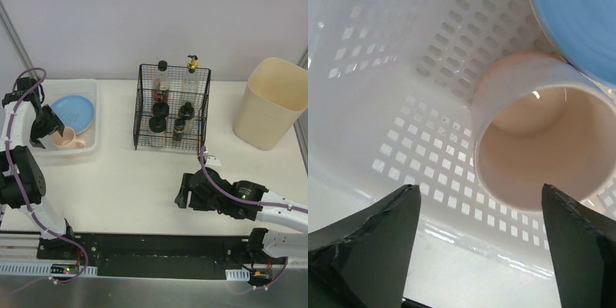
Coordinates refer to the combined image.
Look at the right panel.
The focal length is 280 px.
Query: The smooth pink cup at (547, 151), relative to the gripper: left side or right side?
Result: right
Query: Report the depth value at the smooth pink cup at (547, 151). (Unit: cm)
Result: 22.6
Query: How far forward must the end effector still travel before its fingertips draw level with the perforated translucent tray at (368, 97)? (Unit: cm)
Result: 6.2
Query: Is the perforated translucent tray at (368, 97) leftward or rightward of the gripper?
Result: left
